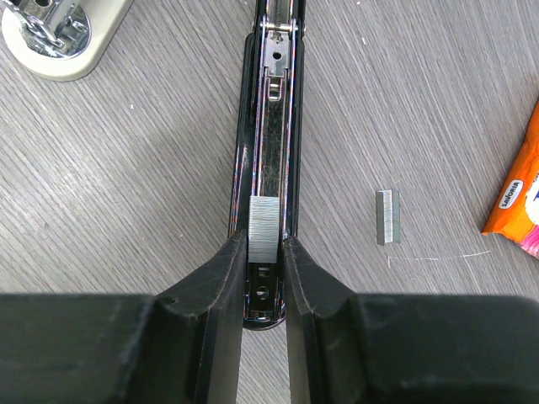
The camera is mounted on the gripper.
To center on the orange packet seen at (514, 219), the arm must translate right.
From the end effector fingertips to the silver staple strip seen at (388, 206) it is 4.2 inches.
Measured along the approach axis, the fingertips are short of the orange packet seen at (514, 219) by 2.2 inches.
